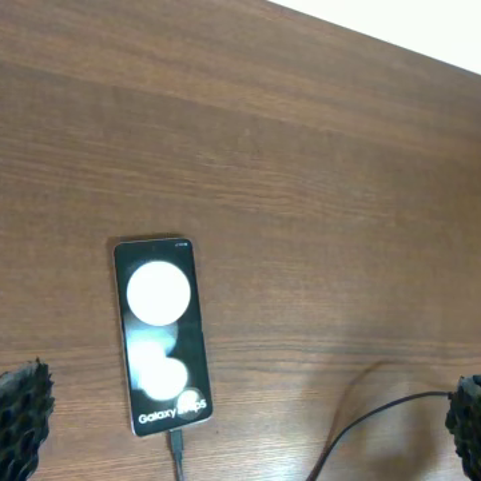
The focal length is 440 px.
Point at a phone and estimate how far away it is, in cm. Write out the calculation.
Location: (169, 382)
Edges: (153, 240), (173, 428)
Apparent size = √((173 - 153)² + (428 - 240)²) = 189 px
Physical size ≈ 16.6 cm
Distance = focal length × physical size / apparent size = 440 × 16.6 / 189 = 38.6 cm
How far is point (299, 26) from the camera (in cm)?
52.0
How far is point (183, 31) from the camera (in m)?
0.451
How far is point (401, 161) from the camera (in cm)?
55.3
